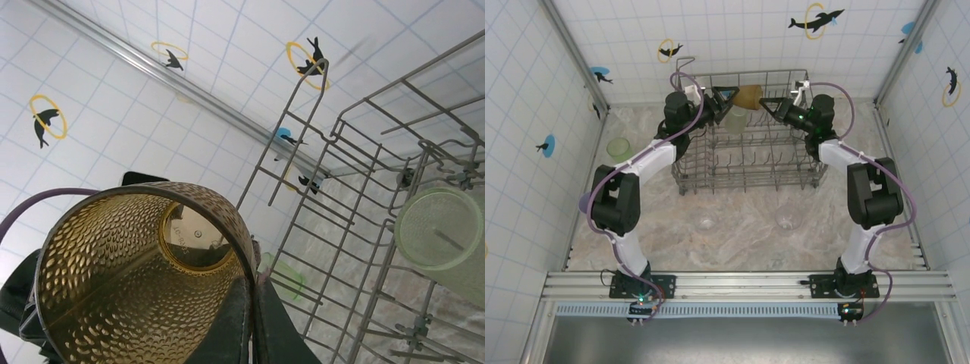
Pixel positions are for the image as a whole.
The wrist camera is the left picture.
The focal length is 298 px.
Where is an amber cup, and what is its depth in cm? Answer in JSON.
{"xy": [114, 288], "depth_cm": 12.3}
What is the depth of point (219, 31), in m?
0.506
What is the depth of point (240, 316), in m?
0.068
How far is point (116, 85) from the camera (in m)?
0.733
